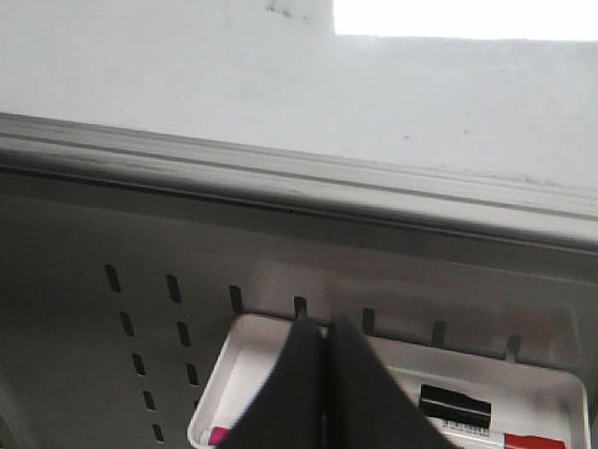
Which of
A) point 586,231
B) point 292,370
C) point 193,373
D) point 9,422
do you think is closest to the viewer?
point 292,370

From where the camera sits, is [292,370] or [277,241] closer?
[292,370]

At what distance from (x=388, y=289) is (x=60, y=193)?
0.181 metres

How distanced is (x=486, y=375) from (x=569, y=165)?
0.167 metres

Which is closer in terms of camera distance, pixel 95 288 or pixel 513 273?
pixel 513 273

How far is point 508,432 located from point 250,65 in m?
0.236

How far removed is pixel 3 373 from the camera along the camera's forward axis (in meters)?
0.464

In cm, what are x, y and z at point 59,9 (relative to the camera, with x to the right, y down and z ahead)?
(-10.4, -9.4, 26.5)

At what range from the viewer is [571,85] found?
22.5 centimetres

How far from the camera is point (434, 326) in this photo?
346mm

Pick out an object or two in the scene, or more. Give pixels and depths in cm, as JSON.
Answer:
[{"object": "marker tray", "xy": [543, 390], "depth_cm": 34.2}]

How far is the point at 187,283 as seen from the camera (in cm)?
36.8

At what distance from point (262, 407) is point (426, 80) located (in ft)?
0.592

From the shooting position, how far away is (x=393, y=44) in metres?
0.238

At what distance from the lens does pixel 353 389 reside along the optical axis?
87 mm

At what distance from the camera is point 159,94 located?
252 mm

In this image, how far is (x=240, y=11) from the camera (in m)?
0.251

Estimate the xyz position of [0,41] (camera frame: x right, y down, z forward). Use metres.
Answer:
(-0.129, -0.080, 0.267)
